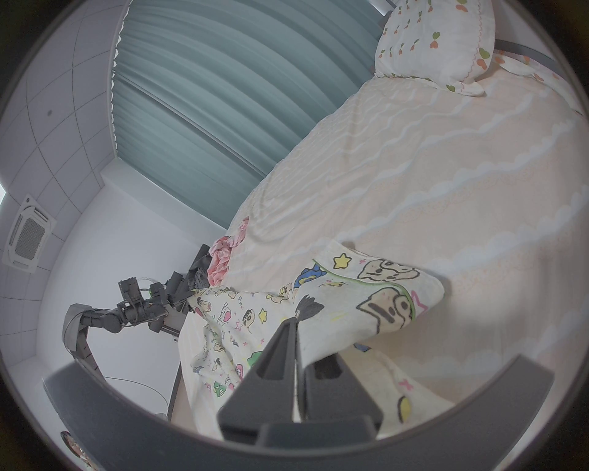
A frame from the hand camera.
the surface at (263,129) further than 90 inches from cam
no
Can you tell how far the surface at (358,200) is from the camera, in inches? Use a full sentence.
Seen from the camera, the surface at (358,200) lies at a depth of 8.7 inches.
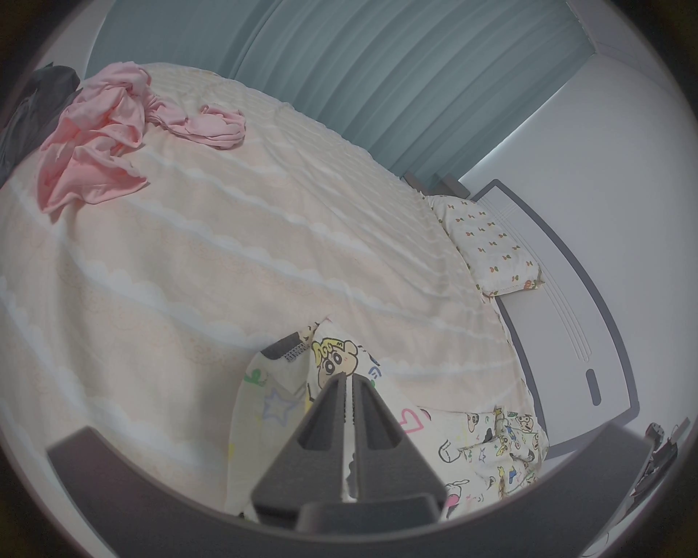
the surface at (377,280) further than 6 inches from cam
yes
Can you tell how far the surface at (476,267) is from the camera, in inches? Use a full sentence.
Seen from the camera, the surface at (476,267) lies at a depth of 25.9 inches.
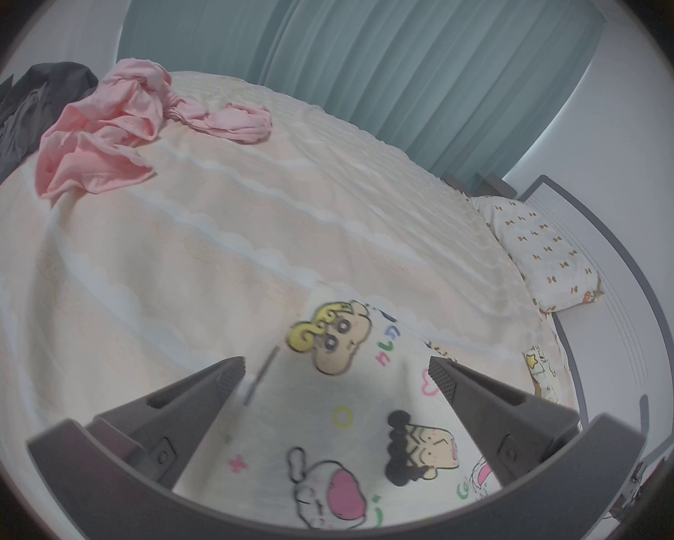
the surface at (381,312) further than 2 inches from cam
yes
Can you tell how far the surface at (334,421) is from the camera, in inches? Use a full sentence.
Seen from the camera, the surface at (334,421) lies at a depth of 3.2 inches.
